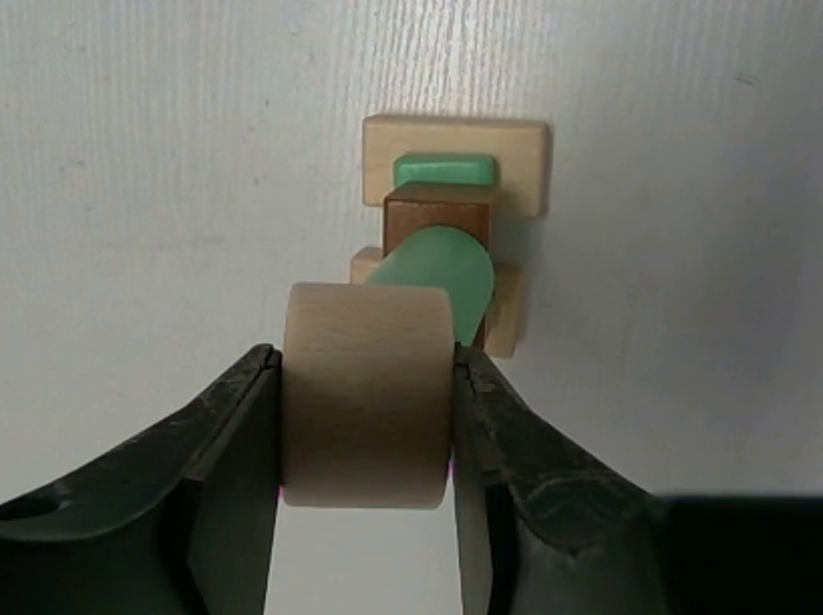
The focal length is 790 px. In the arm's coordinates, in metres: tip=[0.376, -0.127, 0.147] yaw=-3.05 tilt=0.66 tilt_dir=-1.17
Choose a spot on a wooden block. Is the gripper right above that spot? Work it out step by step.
Wooden block: pixel (367, 457)
Going straight down, the gripper lands at: (369, 365)
Gap right in the picture ≈ 0.004 m
Gap up in the picture ≈ -0.009 m
Picture right, in the arm's axes = (cos(yaw), sin(yaw)) = (cos(-3.05), sin(-3.05)) = (-0.996, -0.091)
Picture up, in the arm's axes = (-sin(yaw), cos(yaw)) = (0.091, -0.996)
Move = gap right * picture right + gap up * picture up = 0.004 * (-0.996, -0.091) + (-0.009) * (0.091, -0.996) = (-0.005, 0.009) m
New position = tip + move = (0.376, -0.127) + (-0.005, 0.009) = (0.371, -0.118) m
Length of the move = sqrt((-0.005)^2 + 0.009^2) = 0.010 m
Lined up (within 0.02 m)? 0.010 < 0.02, so yes
